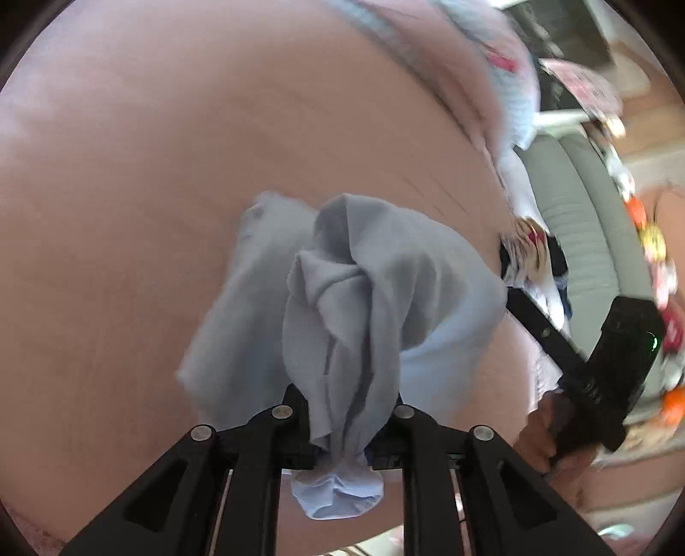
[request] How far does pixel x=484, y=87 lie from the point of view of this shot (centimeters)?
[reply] 40.8
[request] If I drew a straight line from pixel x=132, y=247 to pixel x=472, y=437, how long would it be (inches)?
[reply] 7.2
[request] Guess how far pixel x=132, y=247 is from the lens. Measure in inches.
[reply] 4.6
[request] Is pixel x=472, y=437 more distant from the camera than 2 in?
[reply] Yes
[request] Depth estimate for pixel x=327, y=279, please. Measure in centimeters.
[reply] 9.0
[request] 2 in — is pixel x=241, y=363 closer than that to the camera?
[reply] No
